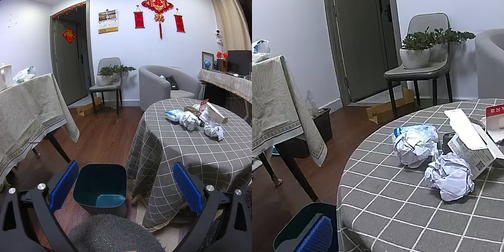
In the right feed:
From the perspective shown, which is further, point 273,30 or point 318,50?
point 318,50

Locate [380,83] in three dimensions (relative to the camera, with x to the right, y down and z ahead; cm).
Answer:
(2.3, -53.0, 301.5)

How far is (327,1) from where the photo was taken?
235.7cm

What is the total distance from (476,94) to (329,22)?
171.1cm

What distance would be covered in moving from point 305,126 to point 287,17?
1.69m

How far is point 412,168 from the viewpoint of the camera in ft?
1.13

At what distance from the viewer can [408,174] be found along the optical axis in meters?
0.33

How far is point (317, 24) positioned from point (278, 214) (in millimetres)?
1929

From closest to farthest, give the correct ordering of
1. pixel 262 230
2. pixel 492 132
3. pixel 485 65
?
1. pixel 492 132
2. pixel 262 230
3. pixel 485 65

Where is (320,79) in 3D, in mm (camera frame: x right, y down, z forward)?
(-620, -494, 2480)

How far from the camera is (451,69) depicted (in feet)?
6.10

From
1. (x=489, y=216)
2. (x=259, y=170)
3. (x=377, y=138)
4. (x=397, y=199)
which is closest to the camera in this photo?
(x=489, y=216)

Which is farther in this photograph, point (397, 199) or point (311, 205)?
point (311, 205)

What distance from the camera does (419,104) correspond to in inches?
82.07

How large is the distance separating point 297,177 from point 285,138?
0.24 m

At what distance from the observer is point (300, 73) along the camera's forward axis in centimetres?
226.7

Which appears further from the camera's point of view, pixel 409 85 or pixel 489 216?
pixel 409 85

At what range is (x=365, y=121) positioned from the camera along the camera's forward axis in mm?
2125

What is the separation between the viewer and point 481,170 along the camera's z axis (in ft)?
0.91

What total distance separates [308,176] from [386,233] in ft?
4.29

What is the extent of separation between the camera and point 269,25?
1.89 metres

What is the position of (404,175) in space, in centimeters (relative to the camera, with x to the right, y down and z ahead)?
(3.6, 6.9, 33.1)

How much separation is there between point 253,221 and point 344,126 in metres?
1.20
